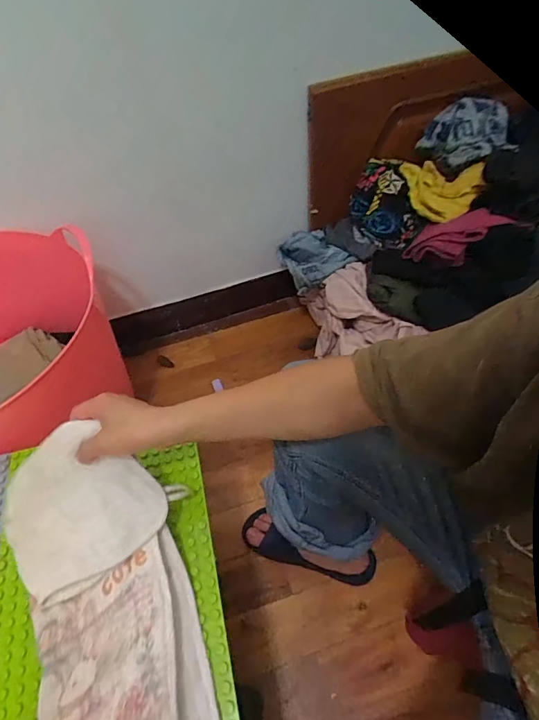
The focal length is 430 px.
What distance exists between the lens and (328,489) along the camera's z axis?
52.0 cm

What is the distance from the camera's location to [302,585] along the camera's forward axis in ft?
2.45

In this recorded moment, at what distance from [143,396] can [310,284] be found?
0.45 m

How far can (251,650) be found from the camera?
0.69 metres

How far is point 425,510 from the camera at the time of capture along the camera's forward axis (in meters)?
0.47

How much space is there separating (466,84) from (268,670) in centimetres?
108.2

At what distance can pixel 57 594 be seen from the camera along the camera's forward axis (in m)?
0.43

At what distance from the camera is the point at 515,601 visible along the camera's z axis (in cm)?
36.1

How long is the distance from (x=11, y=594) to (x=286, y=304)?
816 millimetres

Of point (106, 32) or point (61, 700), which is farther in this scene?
point (106, 32)

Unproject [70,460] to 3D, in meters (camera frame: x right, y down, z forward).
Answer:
(-0.211, 0.106, 0.453)

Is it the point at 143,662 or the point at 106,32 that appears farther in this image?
the point at 106,32

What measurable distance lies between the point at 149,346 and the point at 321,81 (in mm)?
671

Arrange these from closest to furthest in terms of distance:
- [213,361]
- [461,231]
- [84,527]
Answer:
[84,527] → [461,231] → [213,361]

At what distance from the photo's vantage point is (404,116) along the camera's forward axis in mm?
818

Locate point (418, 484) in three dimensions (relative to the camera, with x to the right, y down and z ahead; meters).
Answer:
(0.162, 0.135, 0.465)

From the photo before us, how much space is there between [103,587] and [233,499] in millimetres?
401

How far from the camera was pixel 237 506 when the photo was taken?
2.688ft

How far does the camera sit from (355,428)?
425mm

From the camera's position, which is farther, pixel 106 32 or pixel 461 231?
pixel 461 231

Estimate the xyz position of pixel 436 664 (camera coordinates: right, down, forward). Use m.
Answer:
(0.261, 0.474, 0.668)

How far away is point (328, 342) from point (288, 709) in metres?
0.62

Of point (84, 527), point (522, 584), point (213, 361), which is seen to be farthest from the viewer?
point (213, 361)
